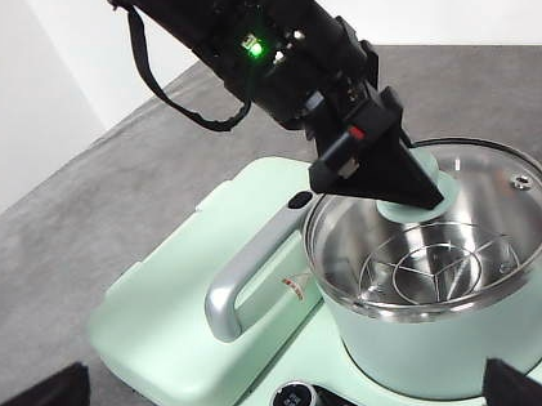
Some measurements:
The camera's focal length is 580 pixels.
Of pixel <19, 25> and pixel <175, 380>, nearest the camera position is pixel <175, 380>.
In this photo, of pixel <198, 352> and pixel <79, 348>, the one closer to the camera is pixel <198, 352>.
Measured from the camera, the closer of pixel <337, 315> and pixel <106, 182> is pixel <337, 315>.
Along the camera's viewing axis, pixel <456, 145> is 39 centimetres out.
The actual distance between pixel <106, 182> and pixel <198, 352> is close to 52 centimetres.
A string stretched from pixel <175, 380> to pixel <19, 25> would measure 138 centimetres.
